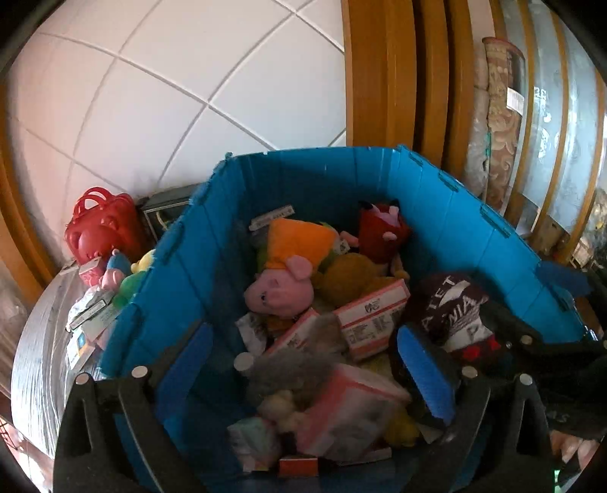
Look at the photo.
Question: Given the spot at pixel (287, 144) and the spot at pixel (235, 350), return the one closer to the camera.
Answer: the spot at pixel (235, 350)

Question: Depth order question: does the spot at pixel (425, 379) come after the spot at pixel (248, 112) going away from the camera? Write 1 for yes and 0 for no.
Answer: 0

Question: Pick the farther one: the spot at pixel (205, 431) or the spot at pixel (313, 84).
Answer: the spot at pixel (313, 84)

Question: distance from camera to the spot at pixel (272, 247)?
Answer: 41.5 cm

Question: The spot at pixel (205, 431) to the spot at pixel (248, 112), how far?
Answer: 76.8 cm

